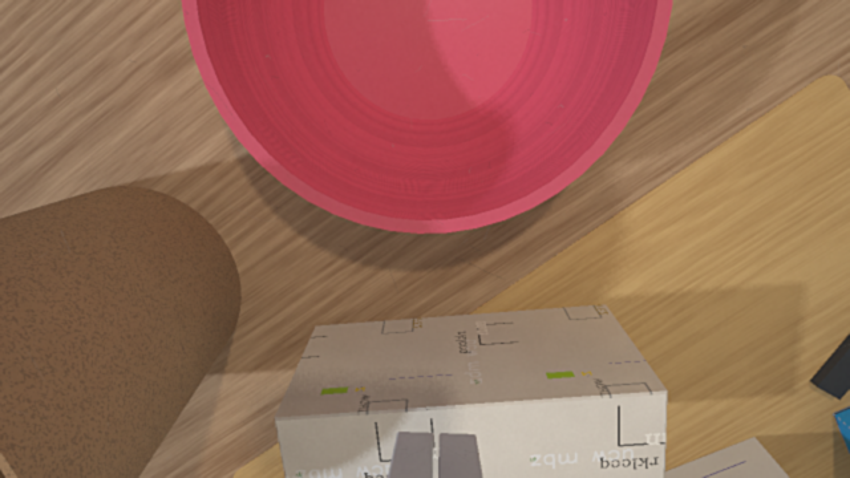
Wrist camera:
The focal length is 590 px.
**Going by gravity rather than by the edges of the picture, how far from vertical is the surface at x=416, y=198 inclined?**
12 degrees

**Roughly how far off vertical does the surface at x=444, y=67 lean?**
90 degrees

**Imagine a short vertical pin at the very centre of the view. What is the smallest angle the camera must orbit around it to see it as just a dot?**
16 degrees

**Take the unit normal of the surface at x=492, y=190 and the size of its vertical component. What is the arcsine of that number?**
10 degrees

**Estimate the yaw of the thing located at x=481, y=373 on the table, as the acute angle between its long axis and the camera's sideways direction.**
5 degrees

